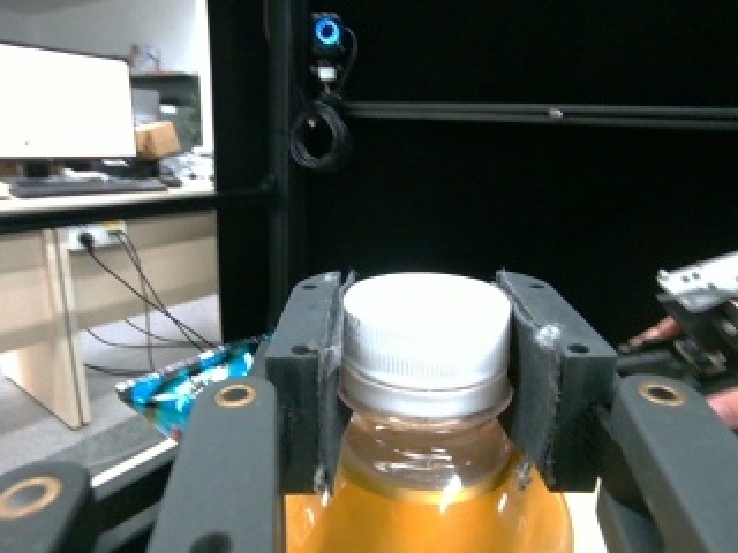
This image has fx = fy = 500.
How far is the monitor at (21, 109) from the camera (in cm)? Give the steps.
Physical size ≈ 35.2 cm
Edges: (21, 44), (21, 160)
Apparent size = 160 − 44 = 116 px
Distance = focal length × physical size / apparent size = 500 × 35.2 / 116 = 151.7 cm
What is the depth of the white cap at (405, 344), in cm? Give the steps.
Physical size ≈ 2.7 cm
Edges: (345, 343), (507, 347)
Apparent size = √((507 − 345)² + (347 − 343)²) = 162 px
Distance = focal length × physical size / apparent size = 500 × 2.7 / 162 = 8.3 cm
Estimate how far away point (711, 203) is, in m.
0.974
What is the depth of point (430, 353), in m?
0.078
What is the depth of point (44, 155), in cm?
165.2
